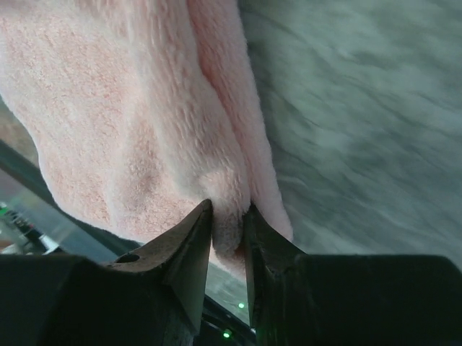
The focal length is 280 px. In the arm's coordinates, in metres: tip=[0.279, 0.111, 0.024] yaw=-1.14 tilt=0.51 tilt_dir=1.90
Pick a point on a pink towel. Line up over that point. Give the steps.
Pink towel: pixel (132, 93)
Spot straight below the gripper: (239, 189)
Offset right in the image: about -0.056 m
Offset up in the image: about 0.046 m
Image right, in the arm's axes = (cos(yaw), sin(yaw)) = (cos(-1.14), sin(-1.14)) = (0.418, -0.909)
Image up, in the arm's axes = (-sin(yaw), cos(yaw)) = (0.909, 0.418)
Move = offset right * image right + offset up * image up = -0.056 * (0.418, -0.909) + 0.046 * (0.909, 0.418) = (0.018, 0.070) m
Target = tip + move = (0.279, 0.111) + (0.018, 0.070) = (0.297, 0.181) m
Distance to move = sqrt(0.018^2 + 0.070^2) = 0.072 m
Lined up before moving (within 0.02 m)? 0.072 >= 0.02, so no
